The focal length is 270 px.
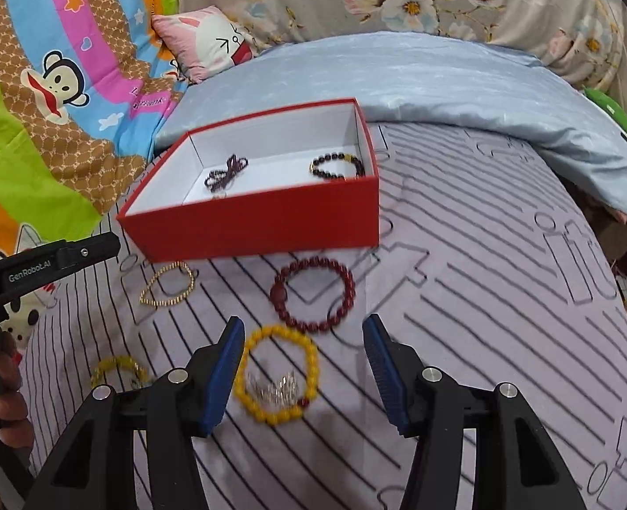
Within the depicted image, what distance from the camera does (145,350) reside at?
0.184m

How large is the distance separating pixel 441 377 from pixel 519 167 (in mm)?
320

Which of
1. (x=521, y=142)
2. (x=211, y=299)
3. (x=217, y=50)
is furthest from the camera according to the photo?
(x=217, y=50)

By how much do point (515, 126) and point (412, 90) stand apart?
0.581 feet

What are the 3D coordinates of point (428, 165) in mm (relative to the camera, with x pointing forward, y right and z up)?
(274, 129, 99)

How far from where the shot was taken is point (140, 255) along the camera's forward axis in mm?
260

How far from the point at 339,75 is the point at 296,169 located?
328mm

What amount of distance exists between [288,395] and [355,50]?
913 mm

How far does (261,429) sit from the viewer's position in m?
0.139

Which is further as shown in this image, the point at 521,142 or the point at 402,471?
the point at 521,142

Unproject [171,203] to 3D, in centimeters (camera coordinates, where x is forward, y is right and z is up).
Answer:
(28.7, -16.7, 6.1)

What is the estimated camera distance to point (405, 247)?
0.683ft

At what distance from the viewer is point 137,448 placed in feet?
0.422

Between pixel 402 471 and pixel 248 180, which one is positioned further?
pixel 248 180

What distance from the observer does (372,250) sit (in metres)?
0.213

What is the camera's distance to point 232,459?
127 millimetres

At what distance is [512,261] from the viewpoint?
0.178 m

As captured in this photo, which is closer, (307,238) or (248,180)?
(307,238)

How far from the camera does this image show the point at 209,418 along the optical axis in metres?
0.064

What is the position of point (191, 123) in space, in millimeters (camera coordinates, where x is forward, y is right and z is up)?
(425, -221, 242)

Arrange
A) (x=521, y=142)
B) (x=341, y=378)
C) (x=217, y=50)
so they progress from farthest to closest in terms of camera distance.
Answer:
(x=217, y=50), (x=521, y=142), (x=341, y=378)

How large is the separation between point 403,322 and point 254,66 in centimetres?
88.5

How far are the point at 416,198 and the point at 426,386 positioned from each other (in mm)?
207
